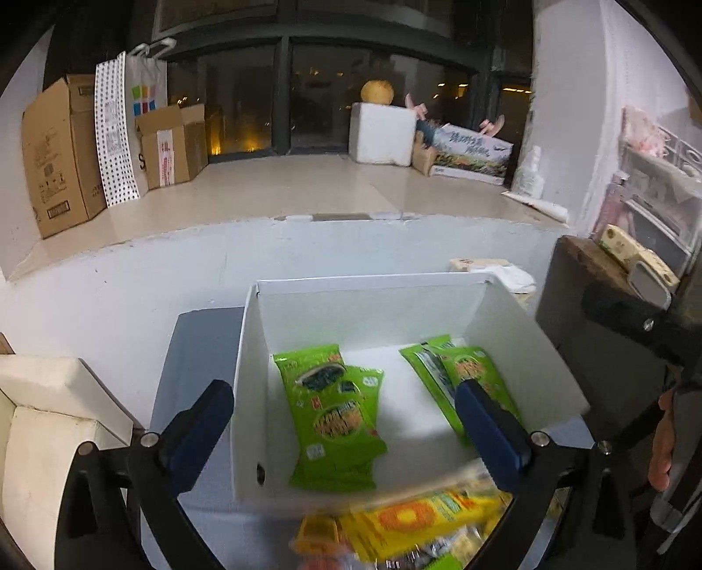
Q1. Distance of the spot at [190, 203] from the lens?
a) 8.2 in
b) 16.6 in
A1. b) 16.6 in

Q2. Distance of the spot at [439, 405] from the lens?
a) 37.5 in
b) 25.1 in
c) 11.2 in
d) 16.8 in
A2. c) 11.2 in

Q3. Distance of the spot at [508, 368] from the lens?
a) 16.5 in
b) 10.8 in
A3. b) 10.8 in

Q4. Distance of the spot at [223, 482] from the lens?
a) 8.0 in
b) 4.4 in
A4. a) 8.0 in

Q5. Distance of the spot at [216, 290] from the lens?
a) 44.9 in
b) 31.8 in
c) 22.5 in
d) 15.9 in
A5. d) 15.9 in

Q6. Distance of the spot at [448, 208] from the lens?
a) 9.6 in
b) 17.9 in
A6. b) 17.9 in

